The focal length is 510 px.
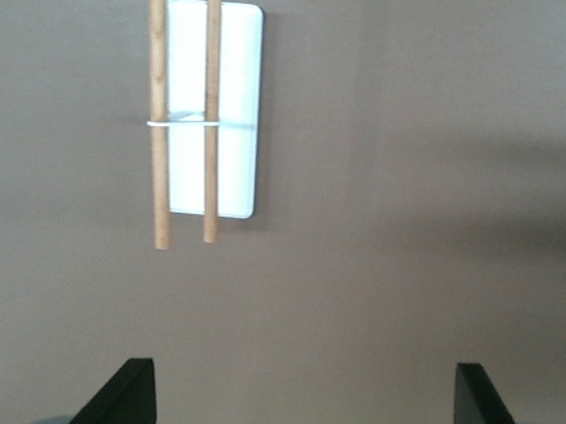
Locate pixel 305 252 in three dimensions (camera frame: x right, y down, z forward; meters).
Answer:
(0.028, 0.049, 0.620)

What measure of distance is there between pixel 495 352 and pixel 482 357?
0.058 ft

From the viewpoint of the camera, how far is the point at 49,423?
738 mm

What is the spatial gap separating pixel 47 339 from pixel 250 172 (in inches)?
14.02

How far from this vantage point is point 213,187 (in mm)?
507

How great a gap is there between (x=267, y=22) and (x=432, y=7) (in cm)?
18.0

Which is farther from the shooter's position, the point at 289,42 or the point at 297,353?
the point at 297,353

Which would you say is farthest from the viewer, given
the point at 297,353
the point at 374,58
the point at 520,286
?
the point at 297,353

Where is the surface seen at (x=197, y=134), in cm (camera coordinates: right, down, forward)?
(-9.6, -8.8, 59.1)

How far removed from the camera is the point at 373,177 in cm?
58.5

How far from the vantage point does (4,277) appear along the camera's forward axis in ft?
2.243

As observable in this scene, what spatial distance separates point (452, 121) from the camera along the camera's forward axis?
0.555m

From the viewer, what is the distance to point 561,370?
0.613 meters

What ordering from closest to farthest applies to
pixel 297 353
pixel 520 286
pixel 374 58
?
pixel 374 58, pixel 520 286, pixel 297 353

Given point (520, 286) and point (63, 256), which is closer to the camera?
point (520, 286)

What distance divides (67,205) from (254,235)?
0.230 meters

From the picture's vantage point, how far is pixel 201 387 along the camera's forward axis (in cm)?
68.9

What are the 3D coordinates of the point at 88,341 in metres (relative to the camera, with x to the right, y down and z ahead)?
(-0.250, 0.168, 0.693)

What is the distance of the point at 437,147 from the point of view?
565 millimetres

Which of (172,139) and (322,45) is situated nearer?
(322,45)

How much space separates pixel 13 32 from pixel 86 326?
1.194 feet

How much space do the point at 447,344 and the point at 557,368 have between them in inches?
5.69

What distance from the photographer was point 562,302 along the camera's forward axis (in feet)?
1.937
